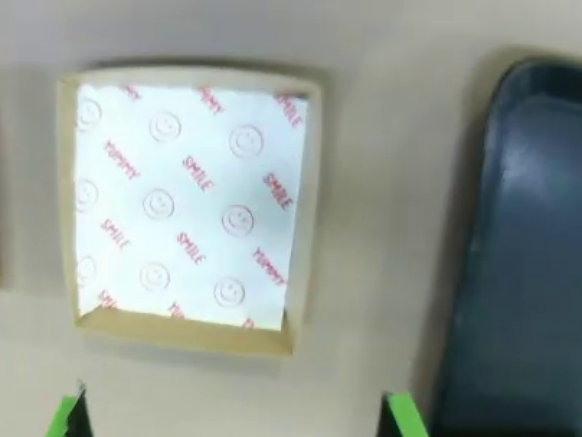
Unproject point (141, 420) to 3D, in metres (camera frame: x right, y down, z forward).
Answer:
(-0.101, 0.139, 0.330)

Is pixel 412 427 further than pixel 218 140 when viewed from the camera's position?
No

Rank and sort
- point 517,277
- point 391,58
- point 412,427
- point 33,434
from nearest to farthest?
point 412,427, point 391,58, point 517,277, point 33,434

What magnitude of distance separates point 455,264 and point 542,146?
0.082 meters

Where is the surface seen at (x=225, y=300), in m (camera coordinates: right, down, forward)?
(-0.038, 0.048, 0.298)

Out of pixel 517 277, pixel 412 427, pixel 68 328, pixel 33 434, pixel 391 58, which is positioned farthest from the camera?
pixel 33 434

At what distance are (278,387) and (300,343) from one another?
0.114ft

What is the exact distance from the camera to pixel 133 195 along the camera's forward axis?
28.1cm

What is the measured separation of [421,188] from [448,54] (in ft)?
0.238

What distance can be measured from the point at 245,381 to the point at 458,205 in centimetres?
16.7

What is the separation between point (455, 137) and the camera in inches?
10.48

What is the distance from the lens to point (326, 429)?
1.063 feet

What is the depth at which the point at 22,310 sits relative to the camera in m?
0.310

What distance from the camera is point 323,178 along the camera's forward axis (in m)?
0.277

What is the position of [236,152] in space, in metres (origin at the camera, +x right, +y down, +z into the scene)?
(-0.028, -0.035, 0.273)

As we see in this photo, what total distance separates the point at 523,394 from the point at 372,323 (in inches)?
4.54

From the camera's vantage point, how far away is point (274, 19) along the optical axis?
0.254m

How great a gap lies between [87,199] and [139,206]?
3.0 centimetres

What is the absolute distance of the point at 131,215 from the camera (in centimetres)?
28.5

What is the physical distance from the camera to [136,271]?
0.296 meters

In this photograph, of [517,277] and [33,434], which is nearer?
[517,277]

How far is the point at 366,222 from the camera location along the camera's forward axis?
282 millimetres

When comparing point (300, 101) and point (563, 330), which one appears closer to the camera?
point (300, 101)
